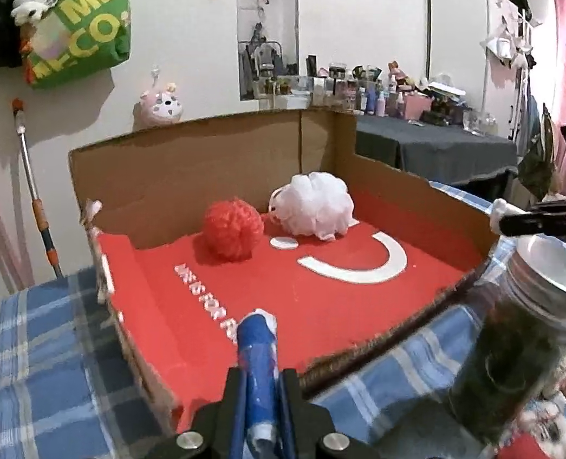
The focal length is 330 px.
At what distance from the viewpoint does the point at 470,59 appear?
157.3 centimetres

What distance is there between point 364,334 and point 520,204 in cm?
228.9

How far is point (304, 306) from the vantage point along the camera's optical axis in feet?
0.920

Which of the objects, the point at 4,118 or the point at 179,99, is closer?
the point at 4,118

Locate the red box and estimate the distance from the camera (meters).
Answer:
(313, 292), 0.298 meters

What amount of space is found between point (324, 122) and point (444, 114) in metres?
1.367

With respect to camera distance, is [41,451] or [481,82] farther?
[481,82]

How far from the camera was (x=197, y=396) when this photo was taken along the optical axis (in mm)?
181

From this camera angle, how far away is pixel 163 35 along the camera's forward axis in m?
0.990

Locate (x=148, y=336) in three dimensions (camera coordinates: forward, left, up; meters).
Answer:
(0.212, 0.096, -0.073)

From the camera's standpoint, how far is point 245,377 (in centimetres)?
10.7

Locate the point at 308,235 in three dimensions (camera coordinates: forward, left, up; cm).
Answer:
(40.0, -3.1, -0.8)

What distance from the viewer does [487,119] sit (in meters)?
1.348

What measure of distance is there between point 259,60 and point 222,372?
51.76 inches

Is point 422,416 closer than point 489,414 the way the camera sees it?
No

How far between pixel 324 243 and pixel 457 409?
244 mm

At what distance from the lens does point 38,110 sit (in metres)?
0.824

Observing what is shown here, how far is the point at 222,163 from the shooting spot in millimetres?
388
